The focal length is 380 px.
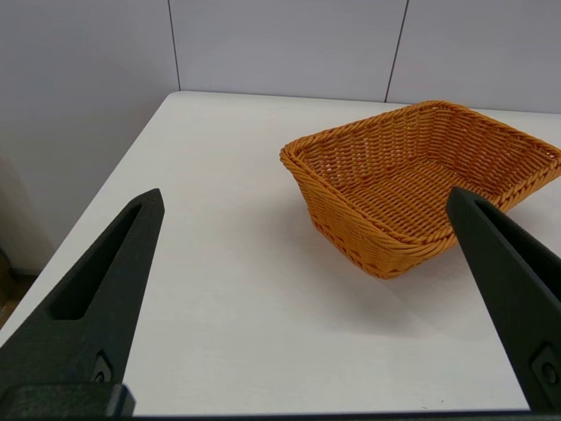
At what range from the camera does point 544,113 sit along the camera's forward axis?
2.264 feet

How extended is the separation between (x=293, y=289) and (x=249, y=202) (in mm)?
136

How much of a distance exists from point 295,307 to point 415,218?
195mm

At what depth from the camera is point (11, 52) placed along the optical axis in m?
0.66

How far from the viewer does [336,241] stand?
1.293 feet

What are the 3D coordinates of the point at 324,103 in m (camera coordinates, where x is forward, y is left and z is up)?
(0.675, -0.079, 0.191)

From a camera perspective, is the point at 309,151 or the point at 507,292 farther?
the point at 309,151

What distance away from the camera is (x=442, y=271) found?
39.0 centimetres

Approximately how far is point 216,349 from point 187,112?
0.43 metres

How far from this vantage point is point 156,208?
0.11 m

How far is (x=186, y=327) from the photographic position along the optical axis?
32.3 centimetres

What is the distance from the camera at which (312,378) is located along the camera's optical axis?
29.5 cm

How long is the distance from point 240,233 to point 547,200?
0.41 m

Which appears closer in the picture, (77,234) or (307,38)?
(77,234)

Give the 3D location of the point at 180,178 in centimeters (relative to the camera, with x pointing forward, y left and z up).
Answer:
(48.2, 12.7, 4.1)

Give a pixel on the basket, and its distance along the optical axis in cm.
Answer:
[418,181], 50.3 cm

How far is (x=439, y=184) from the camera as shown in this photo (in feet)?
1.64

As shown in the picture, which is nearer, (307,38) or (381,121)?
(381,121)
